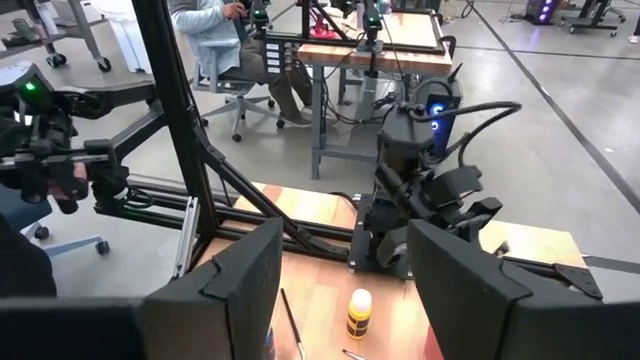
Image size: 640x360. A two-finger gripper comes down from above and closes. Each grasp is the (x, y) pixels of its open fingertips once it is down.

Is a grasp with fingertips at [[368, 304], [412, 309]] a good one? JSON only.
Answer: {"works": false, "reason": "finger_hits_object"}

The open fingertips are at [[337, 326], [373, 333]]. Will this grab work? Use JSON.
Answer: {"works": false, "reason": "misses"}

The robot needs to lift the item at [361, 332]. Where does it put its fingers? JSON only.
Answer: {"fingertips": [[342, 305], [377, 313]]}

